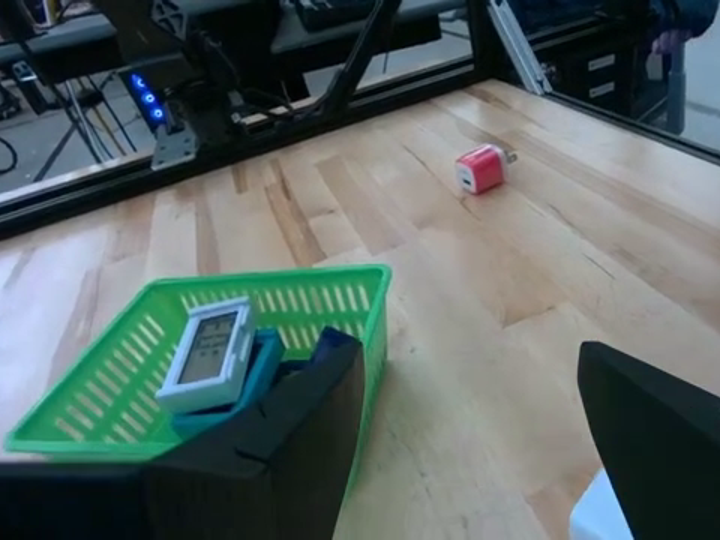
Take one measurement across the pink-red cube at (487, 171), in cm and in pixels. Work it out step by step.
Real size ≈ 3.6 cm
Endpoints: (477, 147), (494, 187)
Size in pixels = √((494 - 477)² + (187 - 147)²) = 43 px
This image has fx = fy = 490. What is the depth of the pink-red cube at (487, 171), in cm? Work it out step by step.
Depth = focal length · real size / size in pixels = 490 · 3.6 / 43 = 41.0 cm
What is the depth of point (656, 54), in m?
1.183
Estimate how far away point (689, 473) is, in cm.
6.9
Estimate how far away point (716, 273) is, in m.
0.283
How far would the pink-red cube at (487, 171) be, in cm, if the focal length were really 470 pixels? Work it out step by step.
Depth = focal length · real size / size in pixels = 470 · 3.6 / 43 = 39.3 cm
